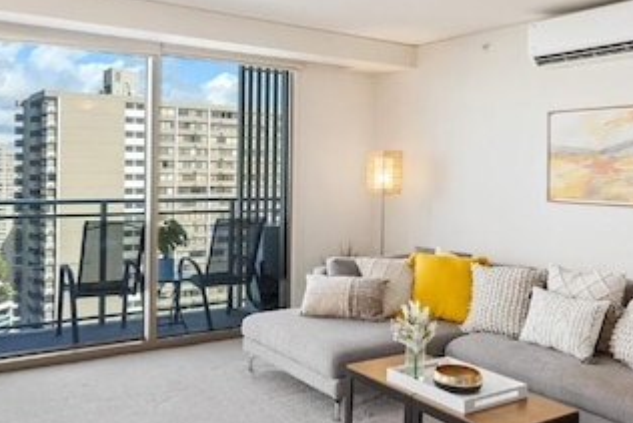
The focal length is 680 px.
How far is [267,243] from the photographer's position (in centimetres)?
588

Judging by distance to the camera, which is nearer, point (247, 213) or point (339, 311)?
point (339, 311)

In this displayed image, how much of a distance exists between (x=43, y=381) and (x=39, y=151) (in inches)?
64.8

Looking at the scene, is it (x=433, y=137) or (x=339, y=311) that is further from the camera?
(x=433, y=137)

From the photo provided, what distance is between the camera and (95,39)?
4773 millimetres

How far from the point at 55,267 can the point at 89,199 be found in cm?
58

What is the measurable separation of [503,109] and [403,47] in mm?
1123

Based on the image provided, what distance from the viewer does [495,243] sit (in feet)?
16.4

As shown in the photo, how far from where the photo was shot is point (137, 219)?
5.25 meters

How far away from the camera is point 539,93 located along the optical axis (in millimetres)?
4695

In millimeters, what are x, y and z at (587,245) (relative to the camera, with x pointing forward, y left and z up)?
(4386, -1732, -228)

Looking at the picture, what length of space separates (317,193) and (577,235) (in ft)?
7.48

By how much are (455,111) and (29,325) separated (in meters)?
3.64

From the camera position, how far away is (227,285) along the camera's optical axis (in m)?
5.79

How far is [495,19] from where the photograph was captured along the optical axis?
4744 millimetres

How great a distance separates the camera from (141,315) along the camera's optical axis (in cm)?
534

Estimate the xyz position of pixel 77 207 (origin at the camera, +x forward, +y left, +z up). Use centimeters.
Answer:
(508, 179, 2)

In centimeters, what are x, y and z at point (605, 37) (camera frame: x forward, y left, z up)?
(407, -165, 98)

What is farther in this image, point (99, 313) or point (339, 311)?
point (99, 313)

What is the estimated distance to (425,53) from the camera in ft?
18.6

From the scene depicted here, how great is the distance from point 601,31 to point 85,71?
3412 mm
